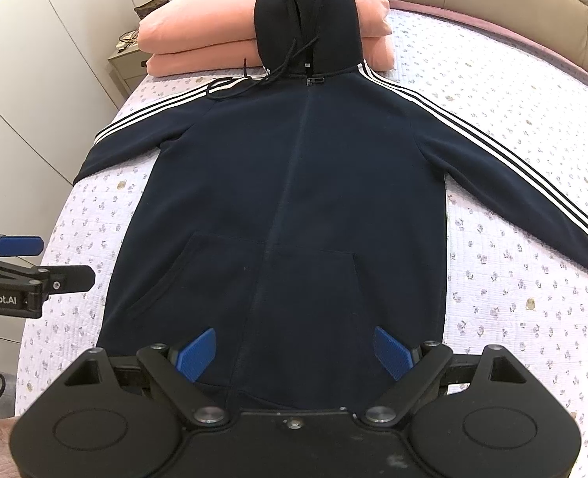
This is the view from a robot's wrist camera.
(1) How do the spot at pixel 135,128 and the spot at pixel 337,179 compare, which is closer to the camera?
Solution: spot at pixel 337,179
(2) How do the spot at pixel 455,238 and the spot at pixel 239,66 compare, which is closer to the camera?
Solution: spot at pixel 455,238
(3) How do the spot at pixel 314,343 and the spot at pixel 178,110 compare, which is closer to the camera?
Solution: spot at pixel 314,343
